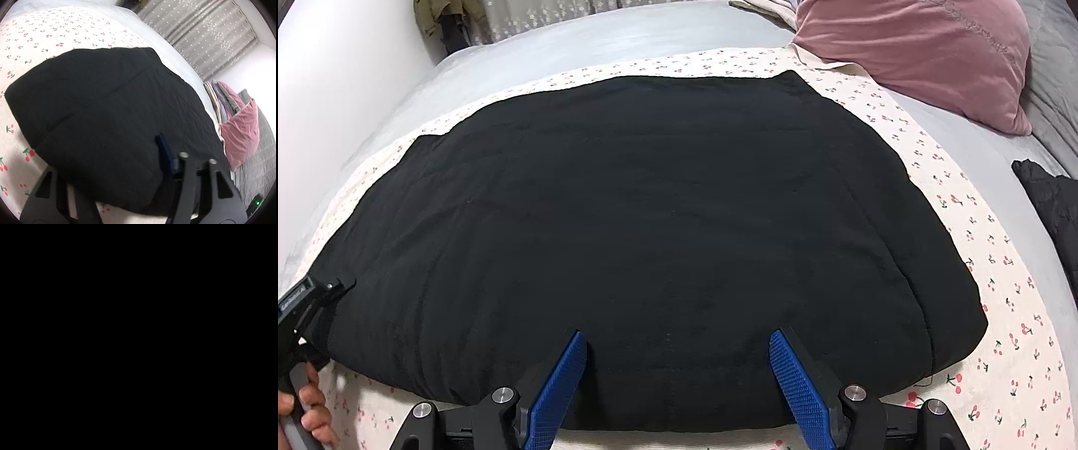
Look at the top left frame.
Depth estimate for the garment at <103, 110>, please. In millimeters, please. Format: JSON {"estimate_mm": 100}
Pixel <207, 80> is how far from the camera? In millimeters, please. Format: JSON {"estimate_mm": 2045}
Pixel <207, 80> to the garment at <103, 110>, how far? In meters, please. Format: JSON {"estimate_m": 2.750}
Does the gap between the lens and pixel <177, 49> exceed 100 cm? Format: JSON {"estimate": true}
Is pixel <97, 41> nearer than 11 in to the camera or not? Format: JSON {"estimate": true}
